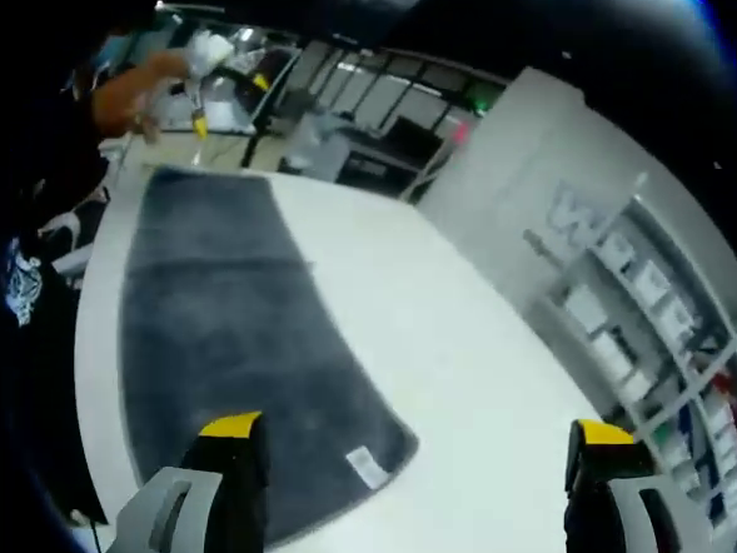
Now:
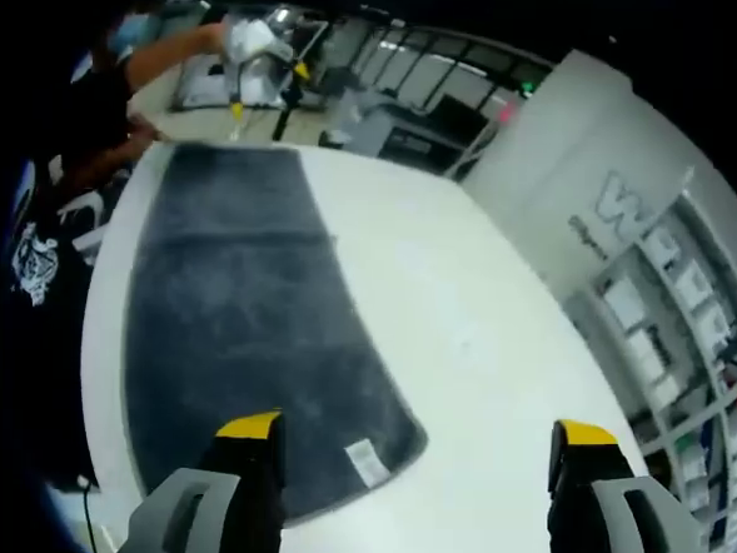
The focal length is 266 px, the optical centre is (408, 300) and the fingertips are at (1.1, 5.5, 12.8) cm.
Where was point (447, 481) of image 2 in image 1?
[440, 479]
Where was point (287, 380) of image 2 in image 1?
[282, 397]
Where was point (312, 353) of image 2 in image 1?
[303, 370]
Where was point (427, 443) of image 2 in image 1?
[418, 445]
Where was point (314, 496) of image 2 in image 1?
[322, 502]
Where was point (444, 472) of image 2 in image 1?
[437, 471]
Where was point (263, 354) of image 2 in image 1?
[257, 373]
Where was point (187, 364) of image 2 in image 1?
[185, 385]
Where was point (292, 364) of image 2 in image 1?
[285, 381]
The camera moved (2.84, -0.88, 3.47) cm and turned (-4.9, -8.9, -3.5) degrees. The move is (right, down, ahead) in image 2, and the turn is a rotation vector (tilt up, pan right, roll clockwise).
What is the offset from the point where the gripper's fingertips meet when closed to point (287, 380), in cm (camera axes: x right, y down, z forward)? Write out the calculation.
Same point in image 1: (282, 397)
Lens distortion: noticeable, but triangulation still works here
Without the rotation = (282, 397) rotated by (4.9, 8.9, 3.5) degrees = (327, 361)
Shift in x = 327 - 287 = 40 px
Pixels from centre = 327 - 408 = -81 px
Depth = (focal length · move right - pixels from centre · move ahead) / shift = (266 · 2.84 - (-81) · 3.47) / 40 = (755.44 - (-281.07)) / 40 = 1036.51 / 40 = 25.9 cm
Right of the camera ≈ -13.2 cm
Down from the camera ≈ 8.9 cm
From the fingertips = (right, down, depth) - fingertips = (-13.2, 8.9, 25.9) - (1.1, 5.5, 12.8) = (-14.3, 3.4, 13.1) cm
Is that point where the fingertips would close? no
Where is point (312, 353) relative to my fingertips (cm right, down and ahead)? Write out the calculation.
Same point in image 1: (303, 370)
Lens distortion: too large to triangulate
Depth ≈ 30.5 cm
Right of the camera ≈ -11.8 cm
Down from the camera ≈ 6.5 cm
From the fingertips = (right, down, depth) - fingertips = (-11.8, 6.5, 30.5) - (1.1, 5.5, 12.8) = (-12.9, 1.0, 17.7) cm
Is that point where the fingertips would close? no
